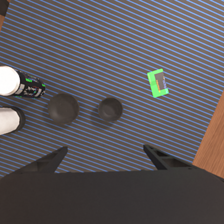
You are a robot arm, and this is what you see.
Operator: Figure out if the end effector must move up or down in its own image frame to point at the bowl at (110, 109). Answer in a sentence.
Robot: To aim directly at the bowl at (110, 109), the end effector must shift, in its own camera frame, up.
Operator: With depth held fixed, what translation aligns the gripper with the can? Answer in a sentence.
Robot: For the TCP to aim directly at the can, the required in-plane correction is 19.9 centimeters left and 9.0 centimeters up.
Operator: Where along the depth axis is the bowl at (110, 109), counting from the camera? Answer in a sentence.
Robot: The bowl at (110, 109) is at a depth of 37.6 centimeters.
Operator: Does the end effector need a leftward or rightward shift to align with the card? Answer in a sentence.
Robot: To line up with the card, the gripper must shift right.
Operator: How far in front of the end effector tip, along its axis, is the can? Answer in a sentence.
Robot: Along the tool axis, the can sits beyond the tool tip by 13.9 centimeters.
Operator: How far above or below the gripper's pointing line does the card sit in the in-hand camera? Answer in a sentence.
Robot: In the gripper's frame, the card sits relative to its pointing line, up or down, at 11.1 centimeters up.
Operator: Left or right: which way must the jaws travel to line up with the bowl at (110, 109)? Answer in a sentence.
Robot: The bowl at (110, 109) is positioned to the gripper's right.
